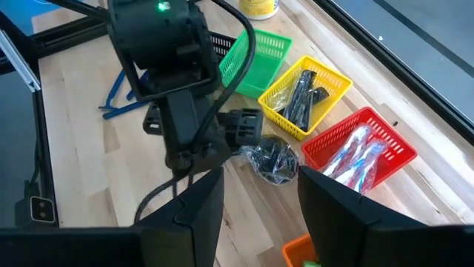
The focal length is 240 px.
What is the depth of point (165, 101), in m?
0.222
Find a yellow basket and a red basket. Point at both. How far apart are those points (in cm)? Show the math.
Yellow basket: pixel (307, 93), depth ≈ 47.7 cm
Red basket: pixel (358, 148), depth ≈ 39.3 cm
Offset in the image plane ≈ 12.0 cm
Depth offset = 47.7 − 39.3 = 8.4 cm
Total distance = √(offset in the image plane² + depth offset²) = √(12.0² + 8.4²) = 14.6 cm
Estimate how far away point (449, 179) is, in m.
0.410
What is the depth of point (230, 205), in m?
0.412
